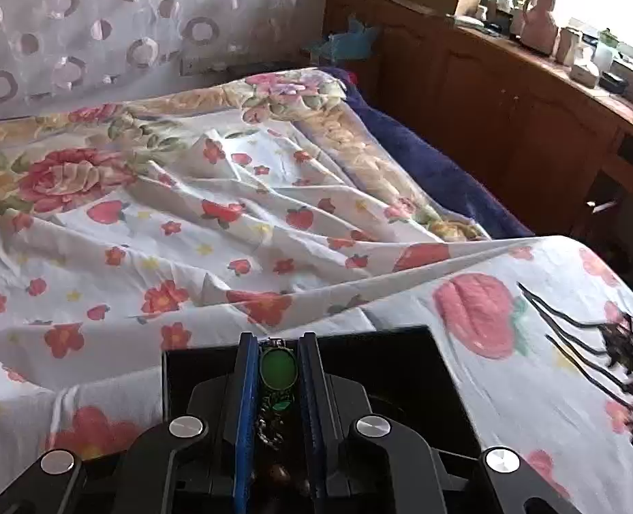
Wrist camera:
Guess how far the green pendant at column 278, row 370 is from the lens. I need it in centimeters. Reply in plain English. Maybe 11 centimetres.
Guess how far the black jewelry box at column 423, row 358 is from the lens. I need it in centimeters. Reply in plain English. Maybe 20 centimetres.
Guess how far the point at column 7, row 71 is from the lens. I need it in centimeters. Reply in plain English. Maybe 124 centimetres.
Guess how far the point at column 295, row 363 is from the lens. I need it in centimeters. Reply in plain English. Maybe 11 centimetres.
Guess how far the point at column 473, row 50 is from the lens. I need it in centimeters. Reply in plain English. Maybe 130 centimetres.
